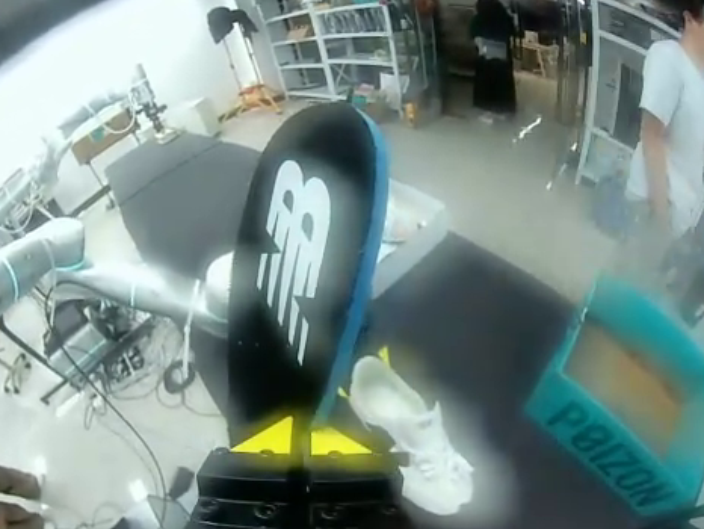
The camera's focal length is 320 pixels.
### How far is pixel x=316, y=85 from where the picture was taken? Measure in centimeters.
About 455.8 cm.

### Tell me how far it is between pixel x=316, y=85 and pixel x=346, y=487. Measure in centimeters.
540.0 cm

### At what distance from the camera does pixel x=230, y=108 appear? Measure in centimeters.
About 437.3 cm.

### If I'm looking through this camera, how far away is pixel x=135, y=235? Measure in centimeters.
107.5 cm.

